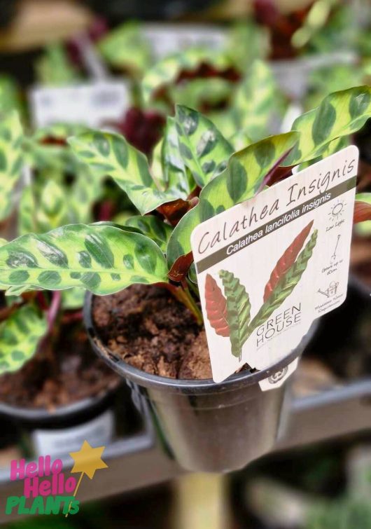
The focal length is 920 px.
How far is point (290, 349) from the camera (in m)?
0.50
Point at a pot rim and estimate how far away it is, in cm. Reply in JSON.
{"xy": [186, 382], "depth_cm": 48.3}
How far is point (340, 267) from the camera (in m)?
0.50
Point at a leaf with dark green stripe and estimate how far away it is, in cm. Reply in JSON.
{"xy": [231, 187], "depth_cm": 44.2}
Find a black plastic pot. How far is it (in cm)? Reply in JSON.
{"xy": [210, 409], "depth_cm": 51.3}
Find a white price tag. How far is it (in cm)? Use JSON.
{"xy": [275, 264], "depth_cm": 46.9}
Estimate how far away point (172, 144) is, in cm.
52.7
